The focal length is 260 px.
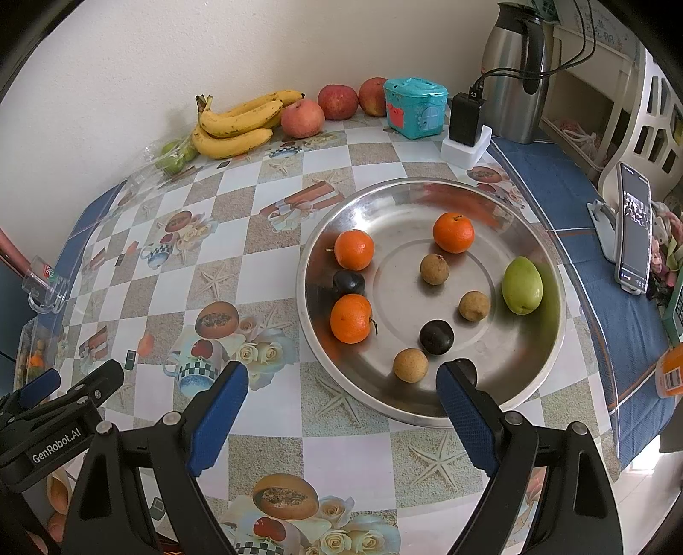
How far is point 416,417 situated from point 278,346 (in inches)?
5.01

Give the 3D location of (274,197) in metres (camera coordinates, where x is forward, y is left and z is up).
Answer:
(0.311, 0.084, 0.123)

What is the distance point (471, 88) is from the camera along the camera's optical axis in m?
0.213

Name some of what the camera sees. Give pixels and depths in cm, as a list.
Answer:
- steel tray (551, 342): 15.3 cm

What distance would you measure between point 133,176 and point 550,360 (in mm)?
703

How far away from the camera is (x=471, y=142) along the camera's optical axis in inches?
10.54

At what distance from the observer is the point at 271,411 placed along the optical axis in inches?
7.52

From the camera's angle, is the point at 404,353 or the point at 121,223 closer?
the point at 404,353

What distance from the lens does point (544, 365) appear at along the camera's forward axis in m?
0.144

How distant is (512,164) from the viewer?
29.5 cm

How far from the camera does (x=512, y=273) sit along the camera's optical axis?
18.9cm

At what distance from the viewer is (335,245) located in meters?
0.227

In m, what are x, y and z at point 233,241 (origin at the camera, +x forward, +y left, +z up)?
(0.286, 0.125, 0.062)

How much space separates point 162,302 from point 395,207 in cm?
28.8

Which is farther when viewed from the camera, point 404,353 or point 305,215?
point 305,215

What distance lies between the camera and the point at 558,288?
0.168 meters

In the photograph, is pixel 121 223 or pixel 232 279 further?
pixel 121 223

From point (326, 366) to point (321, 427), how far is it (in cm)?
5.3
